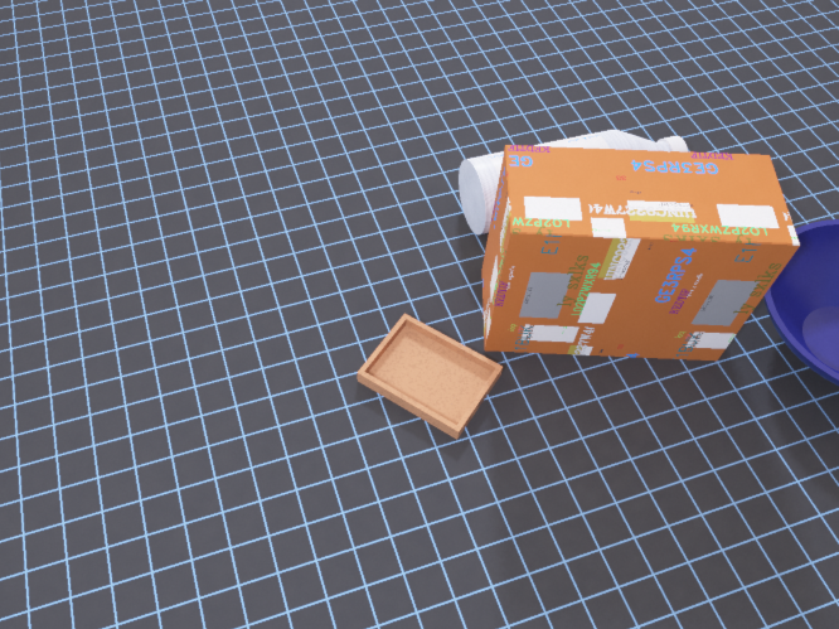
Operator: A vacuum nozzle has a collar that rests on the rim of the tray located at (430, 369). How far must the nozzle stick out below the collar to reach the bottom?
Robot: 0.3 in
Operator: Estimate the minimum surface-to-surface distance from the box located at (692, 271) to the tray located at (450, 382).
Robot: 0.4 in
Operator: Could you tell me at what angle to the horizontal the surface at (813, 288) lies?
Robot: 39 degrees
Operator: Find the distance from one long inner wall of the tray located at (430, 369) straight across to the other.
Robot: 2.2 in
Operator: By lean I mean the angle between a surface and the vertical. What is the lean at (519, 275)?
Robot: 0 degrees
